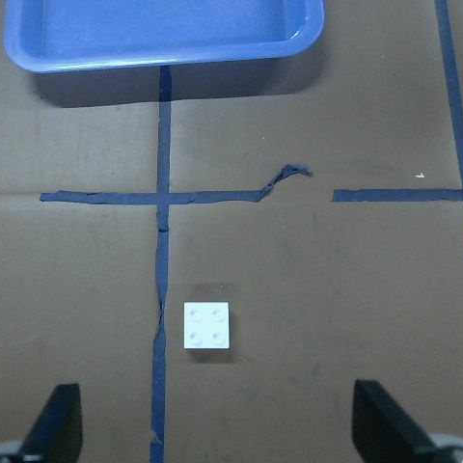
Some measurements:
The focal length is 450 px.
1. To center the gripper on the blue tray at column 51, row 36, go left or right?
I'd say left.
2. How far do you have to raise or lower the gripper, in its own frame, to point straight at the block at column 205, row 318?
Shift 0.021 metres down.
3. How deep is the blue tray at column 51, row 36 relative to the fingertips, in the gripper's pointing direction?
That'd be 0.268 metres.
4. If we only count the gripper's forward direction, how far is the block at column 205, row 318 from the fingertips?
About 0.156 metres.
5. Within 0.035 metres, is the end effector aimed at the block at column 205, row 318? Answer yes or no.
Yes
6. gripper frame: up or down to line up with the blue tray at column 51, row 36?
Move the gripper up.
